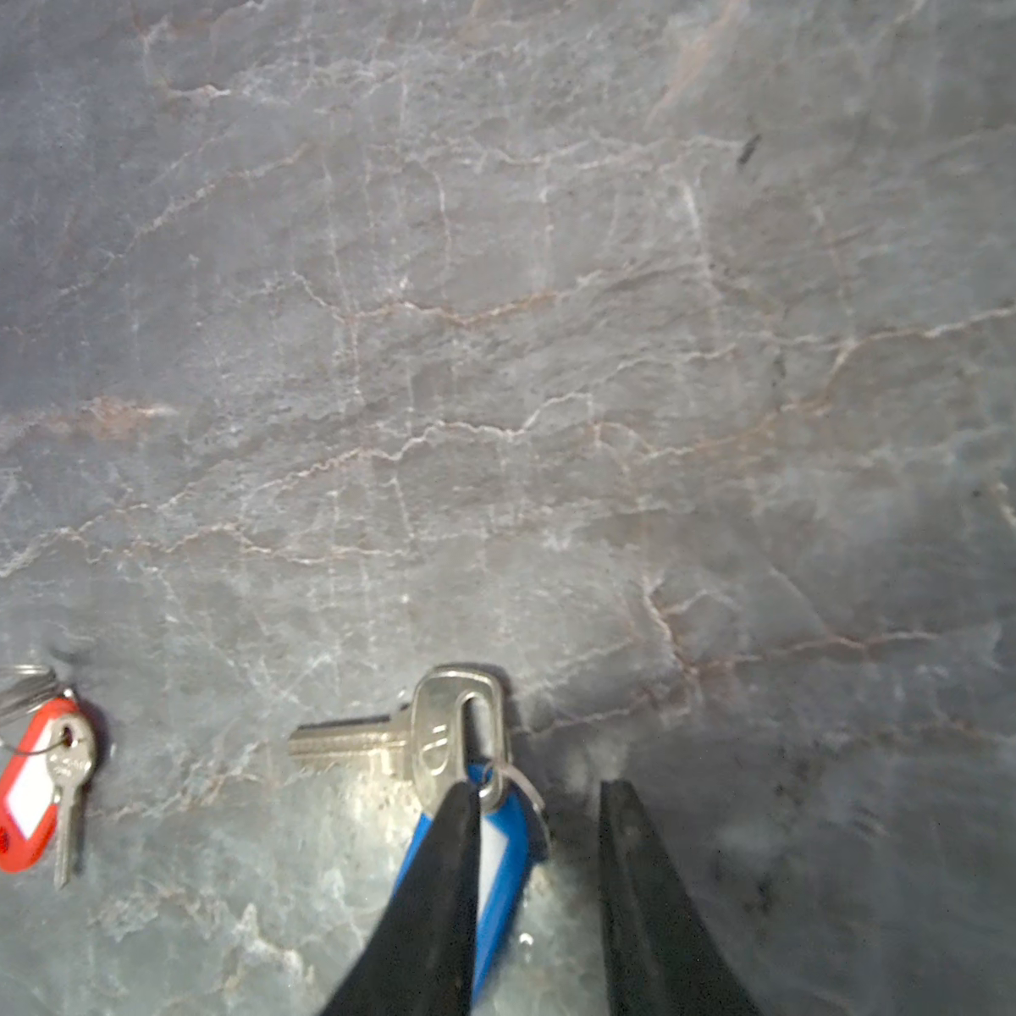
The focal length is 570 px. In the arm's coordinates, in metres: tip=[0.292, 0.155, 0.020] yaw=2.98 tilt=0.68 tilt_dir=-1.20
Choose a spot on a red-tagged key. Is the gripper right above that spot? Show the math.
Red-tagged key: at (70, 773)
Where the gripper would land: (547, 796)
Offset right in the picture: about -0.133 m
Offset up in the picture: about -0.013 m (as if seen from straight overhead; perspective puts the point's pixel above the landing spot)
Picture right, in the arm's axes = (cos(yaw), sin(yaw)) = (cos(2.98), sin(2.98)) = (-0.987, 0.161)
Picture up, in the arm's axes = (-sin(yaw), cos(yaw)) = (-0.161, -0.987)
Move = offset right * picture right + offset up * picture up = -0.133 * (-0.987, 0.161) + (-0.013) * (-0.161, -0.987) = (0.133, -0.009) m
New position = tip + move = (0.292, 0.155) + (0.133, -0.009) = (0.425, 0.146) m
Distance to move = sqrt(0.133^2 + (-0.009)^2) = 0.133 m
Lined up (within 0.02 m)? 0.133 >= 0.02, so no
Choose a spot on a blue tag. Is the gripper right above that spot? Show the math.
Blue tag: at (500, 879)
Where the gripper would land: (547, 796)
Offset right in the picture: about -0.006 m
Offset up in the picture: about -0.012 m
Picture right, in the arm's axes = (cos(yaw), sin(yaw)) = (cos(2.98), sin(2.98)) = (-0.987, 0.161)
Picture up, in the arm's axes = (-sin(yaw), cos(yaw)) = (-0.161, -0.987)
Move = offset right * picture right + offset up * picture up = -0.006 * (-0.987, 0.161) + (-0.012) * (-0.161, -0.987) = (0.008, 0.011) m
New position = tip + move = (0.292, 0.155) + (0.008, 0.011) = (0.300, 0.166) m
Distance to move = sqrt(0.008^2 + 0.011^2) = 0.014 m
Lined up (within 0.02 m)? 0.014 < 0.02, so yes
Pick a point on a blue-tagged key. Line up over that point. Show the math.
Blue-tagged key: at (454, 731)
Where the gripper would land: (547, 796)
Offset right in the picture: about -0.018 m
Offset up in the picture: about 0.009 m
Picture right, in the arm's axes = (cos(yaw), sin(yaw)) = (cos(2.98), sin(2.98)) = (-0.987, 0.161)
Picture up, in the arm's axes = (-sin(yaw), cos(yaw)) = (-0.161, -0.987)
Move = offset right * picture right + offset up * picture up = -0.018 * (-0.987, 0.161) + 0.009 * (-0.161, -0.987) = (0.016, -0.012) m
New position = tip + move = (0.292, 0.155) + (0.016, -0.012) = (0.308, 0.143) m
Distance to move = sqrt(0.016^2 + (-0.012)^2) = 0.02000 m
Lined up before the move (within 0.02 m)? 0.02000 >= 0.02, so no
